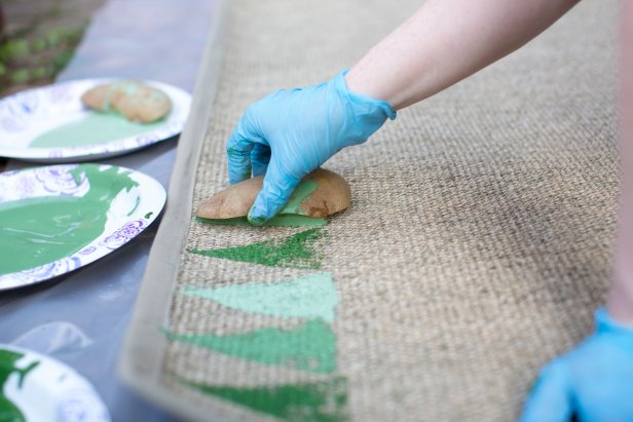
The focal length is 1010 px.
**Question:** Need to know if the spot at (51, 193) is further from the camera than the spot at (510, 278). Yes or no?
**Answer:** yes

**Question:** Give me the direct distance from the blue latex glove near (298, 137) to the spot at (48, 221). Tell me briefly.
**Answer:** Roughly 214mm in a straight line.

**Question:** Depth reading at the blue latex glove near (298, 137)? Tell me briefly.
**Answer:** 736mm, roughly.

